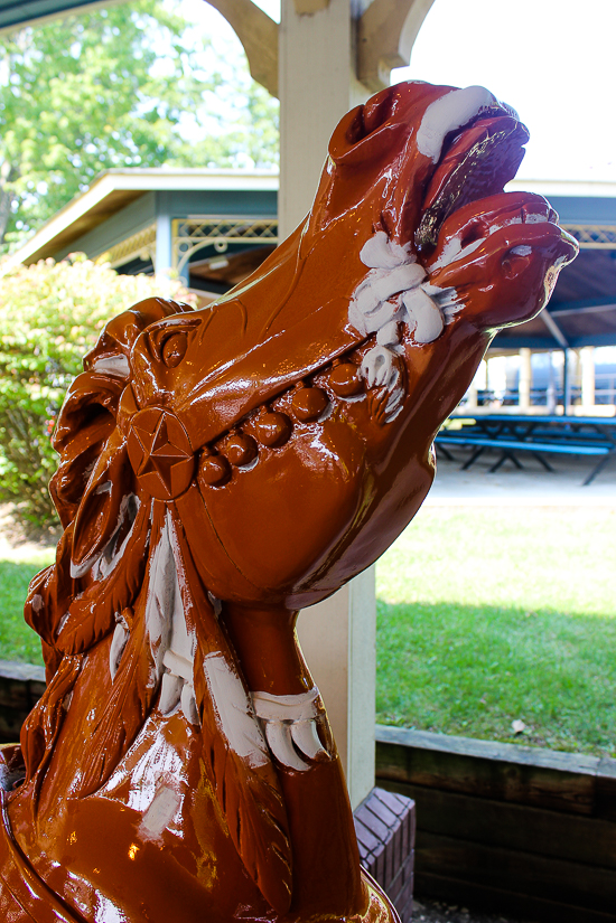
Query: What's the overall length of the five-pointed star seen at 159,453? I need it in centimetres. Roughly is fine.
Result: 7 centimetres, roughly.
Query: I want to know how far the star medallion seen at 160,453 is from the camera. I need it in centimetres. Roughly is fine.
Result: The camera is 77 centimetres from the star medallion seen at 160,453.
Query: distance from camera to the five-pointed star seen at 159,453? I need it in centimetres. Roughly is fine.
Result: Maybe 77 centimetres.
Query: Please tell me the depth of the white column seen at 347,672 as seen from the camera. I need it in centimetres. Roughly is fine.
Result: Estimated at 179 centimetres.
